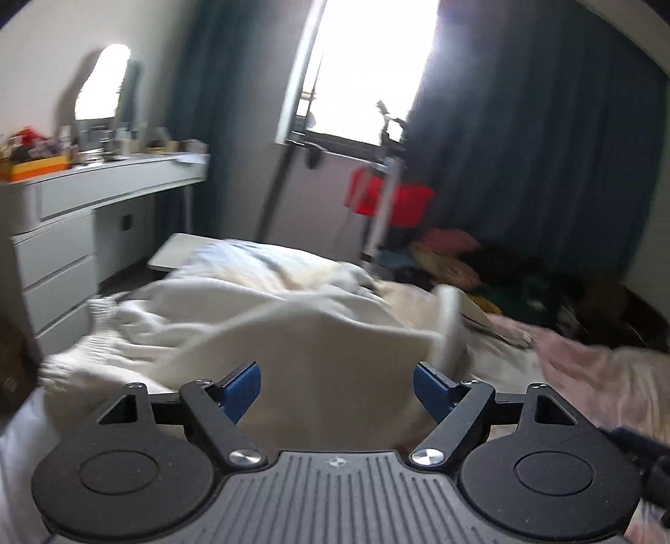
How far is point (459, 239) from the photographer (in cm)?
147.0

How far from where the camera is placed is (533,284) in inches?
49.12

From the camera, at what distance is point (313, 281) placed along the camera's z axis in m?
0.610

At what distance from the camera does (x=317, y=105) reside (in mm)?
1597

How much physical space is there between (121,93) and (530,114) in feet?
7.013

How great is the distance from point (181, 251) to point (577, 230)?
2.061 m

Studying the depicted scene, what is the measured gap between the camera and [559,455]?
51 millimetres

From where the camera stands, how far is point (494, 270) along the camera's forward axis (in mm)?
1298

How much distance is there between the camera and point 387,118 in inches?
39.50

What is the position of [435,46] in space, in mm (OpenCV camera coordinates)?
(491, -1262, 1174)

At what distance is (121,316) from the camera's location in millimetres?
335

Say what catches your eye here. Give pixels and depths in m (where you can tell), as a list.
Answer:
- arched mirror (104,84)
- bed (594,368): 0.580 m
- bright window (369,70)

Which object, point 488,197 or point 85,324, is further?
point 488,197

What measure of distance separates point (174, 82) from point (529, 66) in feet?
6.690

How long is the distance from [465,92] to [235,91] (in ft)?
4.061

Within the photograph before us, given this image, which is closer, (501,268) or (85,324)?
(85,324)

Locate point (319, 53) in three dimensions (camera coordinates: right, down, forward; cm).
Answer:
(-12.3, -138.6, 141.9)

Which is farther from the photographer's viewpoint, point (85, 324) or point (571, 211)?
point (571, 211)
